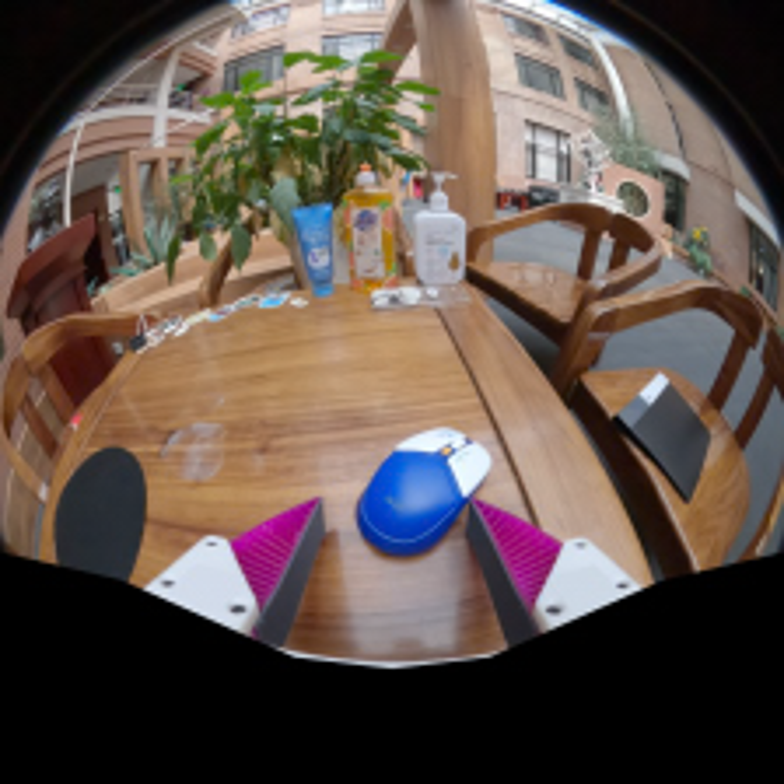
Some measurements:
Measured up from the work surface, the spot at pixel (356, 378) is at 0.0 cm.
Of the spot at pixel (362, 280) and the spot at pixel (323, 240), the spot at pixel (362, 280) is lower.
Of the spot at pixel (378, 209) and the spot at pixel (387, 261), the spot at pixel (378, 209) is higher.
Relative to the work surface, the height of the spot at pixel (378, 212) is 13.5 cm.
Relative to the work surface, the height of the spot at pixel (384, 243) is 8.2 cm.
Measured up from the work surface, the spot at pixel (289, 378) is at 0.0 cm.
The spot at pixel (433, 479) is 3.7 cm above the work surface.
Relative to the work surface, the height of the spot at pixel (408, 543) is 1.9 cm.
